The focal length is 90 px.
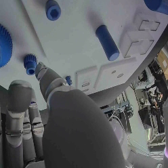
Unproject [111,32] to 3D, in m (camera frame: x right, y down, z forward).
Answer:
(0.044, -0.062, 0.135)

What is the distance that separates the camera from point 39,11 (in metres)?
0.073

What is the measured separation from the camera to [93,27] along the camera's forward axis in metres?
0.117

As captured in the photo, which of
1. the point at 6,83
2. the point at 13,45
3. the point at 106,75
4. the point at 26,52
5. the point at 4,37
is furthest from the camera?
the point at 106,75

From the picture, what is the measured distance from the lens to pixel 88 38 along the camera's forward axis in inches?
5.11

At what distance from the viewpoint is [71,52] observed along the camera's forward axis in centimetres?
14.3

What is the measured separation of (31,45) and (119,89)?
469 mm

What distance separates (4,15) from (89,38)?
0.107m

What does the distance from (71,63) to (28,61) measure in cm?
8.4

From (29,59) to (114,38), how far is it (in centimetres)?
14.6

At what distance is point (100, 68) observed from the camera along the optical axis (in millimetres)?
235

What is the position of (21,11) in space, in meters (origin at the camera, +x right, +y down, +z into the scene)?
(-0.056, -0.065, 0.071)

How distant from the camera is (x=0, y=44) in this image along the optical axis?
71 millimetres

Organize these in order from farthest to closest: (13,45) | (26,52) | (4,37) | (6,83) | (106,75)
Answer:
(106,75), (6,83), (26,52), (13,45), (4,37)

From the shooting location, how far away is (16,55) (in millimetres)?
107

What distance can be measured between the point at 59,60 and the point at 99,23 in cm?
7.7

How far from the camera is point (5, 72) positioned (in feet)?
0.382

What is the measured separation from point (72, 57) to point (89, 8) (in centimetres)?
8.0

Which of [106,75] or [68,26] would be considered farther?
[106,75]

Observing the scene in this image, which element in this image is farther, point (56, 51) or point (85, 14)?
point (56, 51)

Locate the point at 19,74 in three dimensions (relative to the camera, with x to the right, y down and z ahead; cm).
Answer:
(-11.3, -1.9, 13.8)

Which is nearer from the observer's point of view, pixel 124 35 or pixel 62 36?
pixel 62 36

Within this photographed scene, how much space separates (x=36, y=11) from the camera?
0.234 feet
